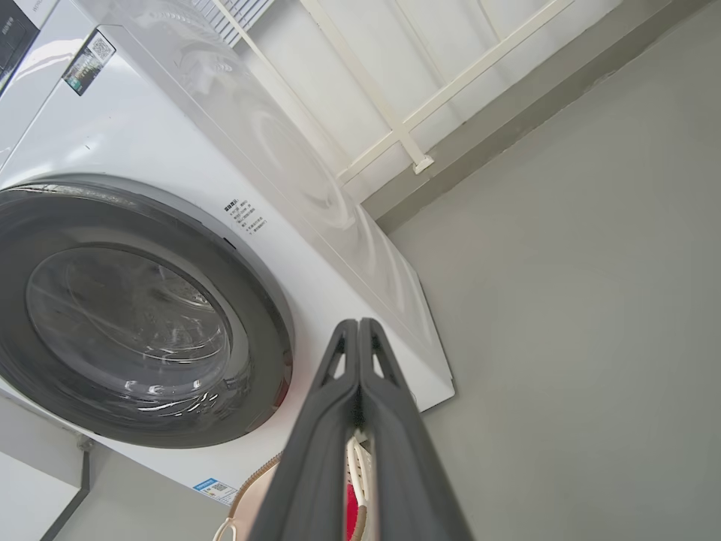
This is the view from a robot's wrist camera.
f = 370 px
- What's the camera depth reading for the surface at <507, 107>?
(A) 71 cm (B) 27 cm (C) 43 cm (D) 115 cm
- D
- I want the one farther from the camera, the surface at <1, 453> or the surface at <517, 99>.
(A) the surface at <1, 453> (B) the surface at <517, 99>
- A
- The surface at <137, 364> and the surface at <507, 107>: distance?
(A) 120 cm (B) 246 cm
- A
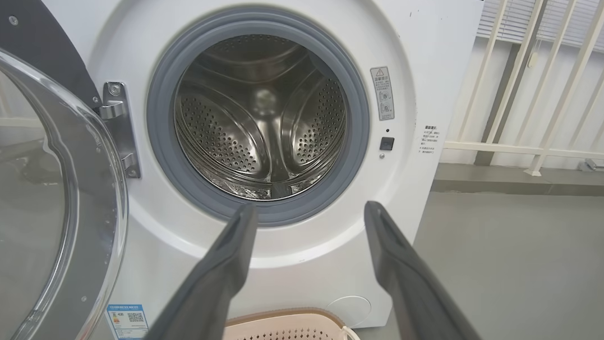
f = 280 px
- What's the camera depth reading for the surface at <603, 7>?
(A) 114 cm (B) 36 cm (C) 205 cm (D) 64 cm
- A
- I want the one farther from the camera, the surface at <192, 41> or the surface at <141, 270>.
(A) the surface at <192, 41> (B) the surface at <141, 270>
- B
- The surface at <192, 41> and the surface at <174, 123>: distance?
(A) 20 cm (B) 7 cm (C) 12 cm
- C
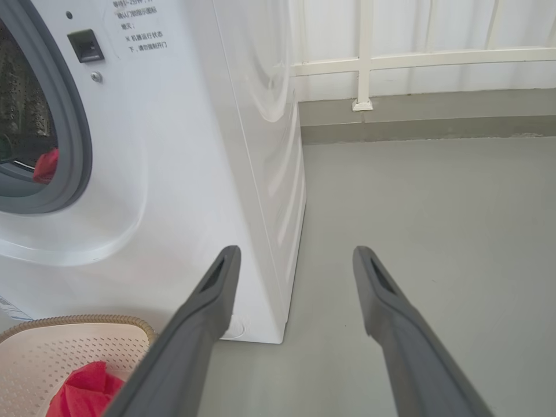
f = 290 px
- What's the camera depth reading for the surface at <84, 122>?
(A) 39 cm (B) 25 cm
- B
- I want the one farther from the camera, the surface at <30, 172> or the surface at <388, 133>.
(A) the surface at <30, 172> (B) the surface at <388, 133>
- B
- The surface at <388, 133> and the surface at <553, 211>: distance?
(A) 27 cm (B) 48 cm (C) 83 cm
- B
